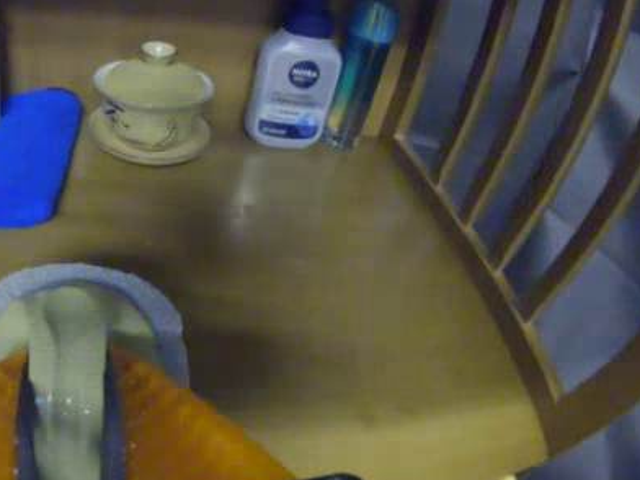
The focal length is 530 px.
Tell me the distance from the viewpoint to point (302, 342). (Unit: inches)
It's about 10.7 in away.
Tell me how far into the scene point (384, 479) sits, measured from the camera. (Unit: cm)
It's about 22.2 cm away.
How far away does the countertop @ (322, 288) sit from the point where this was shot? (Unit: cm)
Close to 30.8 cm.
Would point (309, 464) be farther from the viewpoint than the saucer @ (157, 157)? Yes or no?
no
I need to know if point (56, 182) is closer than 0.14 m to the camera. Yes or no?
no
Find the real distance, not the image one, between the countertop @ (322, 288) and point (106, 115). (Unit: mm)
Around 193 mm.
